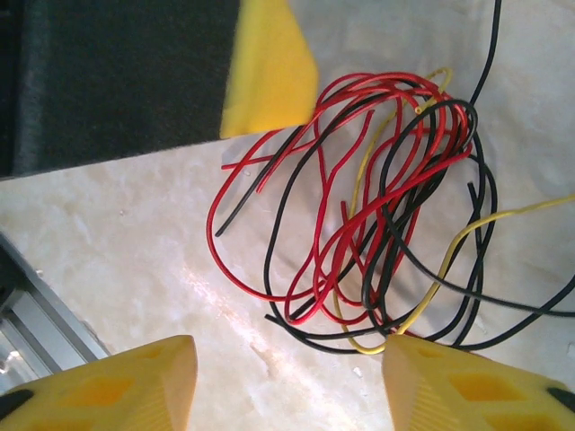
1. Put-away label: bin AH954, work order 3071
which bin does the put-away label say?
The label says bin AH954.
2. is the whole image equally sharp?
No, the yellow parts close to the camera are blurry while the middle of the scene is sharper.
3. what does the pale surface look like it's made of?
It looks like stone or a stone-effect material, with a pale marbled finish.
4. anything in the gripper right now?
No, the yellow fingers are apart with nothing held between them.
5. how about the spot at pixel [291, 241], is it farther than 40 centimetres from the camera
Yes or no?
No
